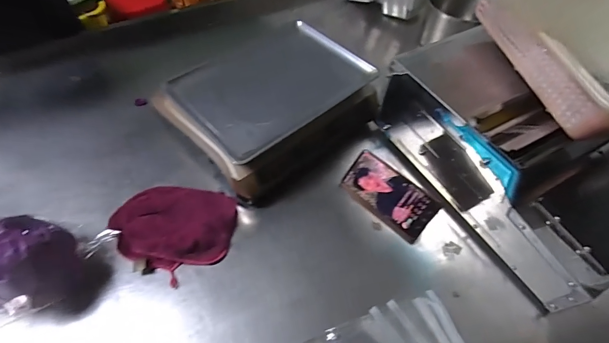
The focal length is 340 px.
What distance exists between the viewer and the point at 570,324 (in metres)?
0.529

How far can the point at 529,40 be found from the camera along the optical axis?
0.480 meters

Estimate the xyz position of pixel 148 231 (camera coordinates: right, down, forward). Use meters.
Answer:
(-0.238, 0.091, 0.514)

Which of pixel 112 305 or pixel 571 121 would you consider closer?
pixel 571 121

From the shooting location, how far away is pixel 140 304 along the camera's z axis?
49.8cm

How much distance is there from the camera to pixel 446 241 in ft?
1.869

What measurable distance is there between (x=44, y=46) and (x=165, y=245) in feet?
2.194

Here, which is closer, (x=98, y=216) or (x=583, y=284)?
(x=583, y=284)

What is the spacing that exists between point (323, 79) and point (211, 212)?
0.307m

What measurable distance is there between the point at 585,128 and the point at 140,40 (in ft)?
3.034

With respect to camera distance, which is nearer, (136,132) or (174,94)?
(174,94)

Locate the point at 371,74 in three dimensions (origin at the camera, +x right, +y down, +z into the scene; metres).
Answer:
(0.126, -0.182, 0.635)

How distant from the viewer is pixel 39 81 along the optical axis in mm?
770

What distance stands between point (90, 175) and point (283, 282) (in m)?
0.424

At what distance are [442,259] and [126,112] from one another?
2.304 ft

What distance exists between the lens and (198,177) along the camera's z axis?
0.650 meters

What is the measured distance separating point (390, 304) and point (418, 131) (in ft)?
0.956

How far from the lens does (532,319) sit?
0.505 m

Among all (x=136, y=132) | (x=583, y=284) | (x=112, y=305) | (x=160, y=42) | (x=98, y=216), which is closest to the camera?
(x=583, y=284)

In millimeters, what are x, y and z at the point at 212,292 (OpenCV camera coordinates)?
(-138, 181, 506)

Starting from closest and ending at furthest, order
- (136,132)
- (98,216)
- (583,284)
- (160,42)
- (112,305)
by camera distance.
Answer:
(583,284) < (112,305) < (98,216) < (136,132) < (160,42)

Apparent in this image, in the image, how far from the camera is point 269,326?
0.486m

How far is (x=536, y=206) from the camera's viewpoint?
0.498 meters
